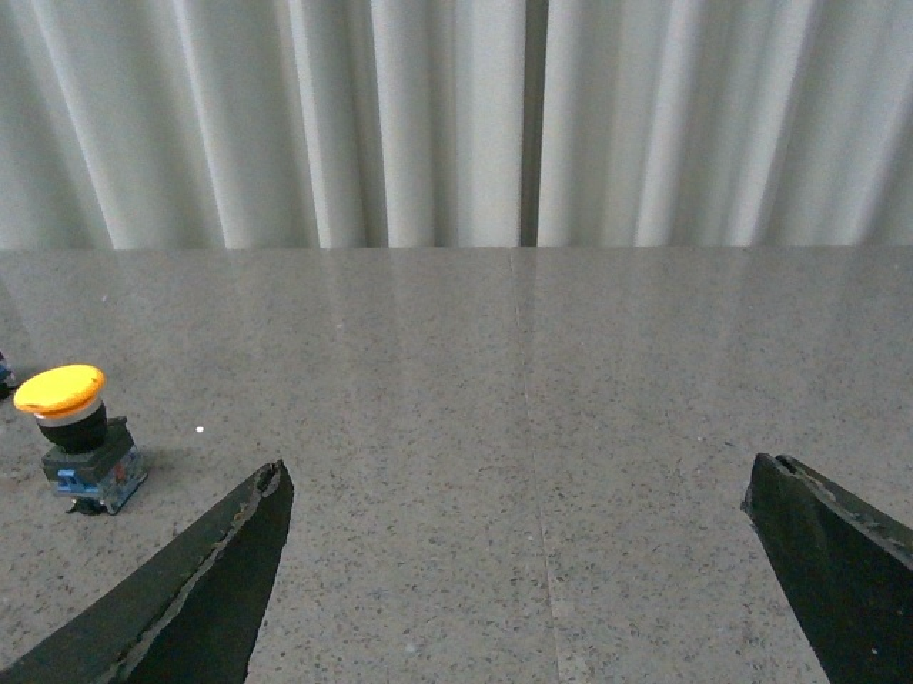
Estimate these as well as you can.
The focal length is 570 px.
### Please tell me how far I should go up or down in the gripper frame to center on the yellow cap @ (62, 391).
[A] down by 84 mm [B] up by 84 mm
[A]

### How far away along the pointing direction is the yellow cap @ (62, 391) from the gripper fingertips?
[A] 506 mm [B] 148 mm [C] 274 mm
[B]

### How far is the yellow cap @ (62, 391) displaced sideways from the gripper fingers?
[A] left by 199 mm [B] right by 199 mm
[A]

